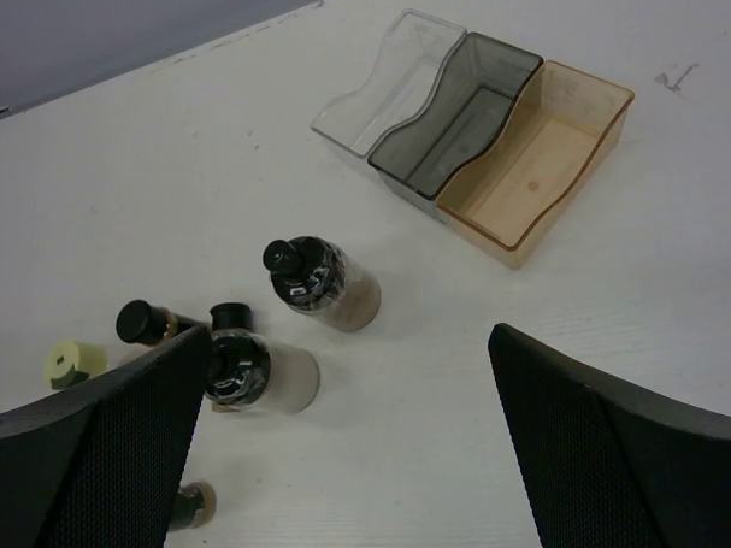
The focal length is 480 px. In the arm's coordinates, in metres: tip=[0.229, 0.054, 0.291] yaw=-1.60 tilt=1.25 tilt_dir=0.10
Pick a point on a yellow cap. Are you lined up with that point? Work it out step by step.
Yellow cap: pixel (72, 363)
Spot straight below the gripper: (481, 394)
Offset right in the picture ~ -0.349 m
Offset up in the picture ~ 0.030 m
Picture right, in the arm's axes = (cos(yaw), sin(yaw)) = (cos(-1.60), sin(-1.60)) = (-0.029, -1.000)
Picture up, in the arm's axes = (-sin(yaw), cos(yaw)) = (1.000, -0.029)
Move = offset right * picture right + offset up * picture up = -0.349 * (-0.029, -1.000) + 0.030 * (1.000, -0.029) = (0.040, 0.348) m
Target = tip + move = (0.229, 0.054) + (0.040, 0.348) = (0.269, 0.402) m
Length of the move = sqrt(0.040**2 + 0.348**2) = 0.350 m
Lined up (within 0.02 m)? 0.350 >= 0.02, so no
